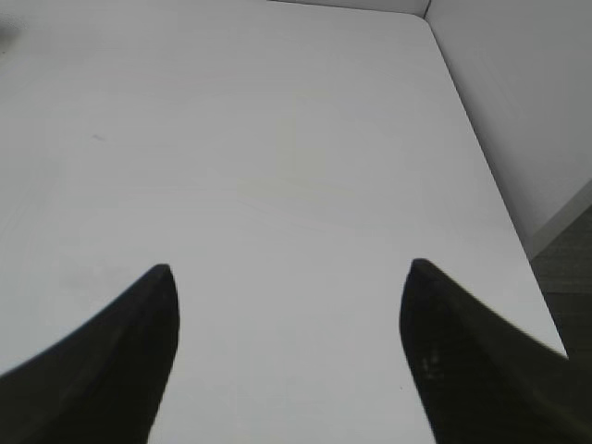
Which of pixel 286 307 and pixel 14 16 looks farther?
pixel 14 16

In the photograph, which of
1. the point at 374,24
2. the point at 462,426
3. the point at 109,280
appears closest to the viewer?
the point at 462,426

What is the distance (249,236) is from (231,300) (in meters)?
0.062

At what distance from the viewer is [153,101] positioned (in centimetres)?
48.4

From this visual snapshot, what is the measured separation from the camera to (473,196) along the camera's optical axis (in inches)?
18.28

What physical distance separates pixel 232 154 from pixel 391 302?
0.209 m

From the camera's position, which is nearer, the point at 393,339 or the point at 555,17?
the point at 393,339

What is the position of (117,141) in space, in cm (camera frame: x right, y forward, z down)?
(-17.5, 44.2, -6.1)

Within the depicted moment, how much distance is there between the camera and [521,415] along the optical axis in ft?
0.221

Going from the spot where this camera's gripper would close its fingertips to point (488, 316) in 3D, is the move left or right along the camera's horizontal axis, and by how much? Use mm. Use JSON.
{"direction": "right", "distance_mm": 39}

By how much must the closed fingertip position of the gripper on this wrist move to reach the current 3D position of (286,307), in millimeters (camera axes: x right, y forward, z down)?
(-8, 240, 56)

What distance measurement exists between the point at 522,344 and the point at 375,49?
22.55 inches

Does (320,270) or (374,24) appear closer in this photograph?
(320,270)

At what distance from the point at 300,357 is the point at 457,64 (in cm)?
45.4

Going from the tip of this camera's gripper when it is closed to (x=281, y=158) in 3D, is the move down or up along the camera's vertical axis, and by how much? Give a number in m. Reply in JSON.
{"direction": "up", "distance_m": 0.073}

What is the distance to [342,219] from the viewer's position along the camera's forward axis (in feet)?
1.387

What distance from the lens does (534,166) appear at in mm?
471

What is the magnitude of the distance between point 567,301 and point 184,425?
58.11 inches

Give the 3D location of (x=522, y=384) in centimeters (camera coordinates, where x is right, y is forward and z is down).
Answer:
(3.4, 6.9, 2.7)

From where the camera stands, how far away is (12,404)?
6.2cm

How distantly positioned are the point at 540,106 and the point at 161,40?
430mm

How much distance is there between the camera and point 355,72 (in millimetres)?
565

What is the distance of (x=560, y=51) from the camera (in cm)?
44.2

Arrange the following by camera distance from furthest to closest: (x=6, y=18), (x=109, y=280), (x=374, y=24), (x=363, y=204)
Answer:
(x=374, y=24) → (x=6, y=18) → (x=363, y=204) → (x=109, y=280)

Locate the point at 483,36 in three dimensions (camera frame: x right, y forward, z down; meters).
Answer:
(0.225, 0.555, -0.205)

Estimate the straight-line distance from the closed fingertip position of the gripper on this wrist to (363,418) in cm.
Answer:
23.7

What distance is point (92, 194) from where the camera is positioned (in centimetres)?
40.1
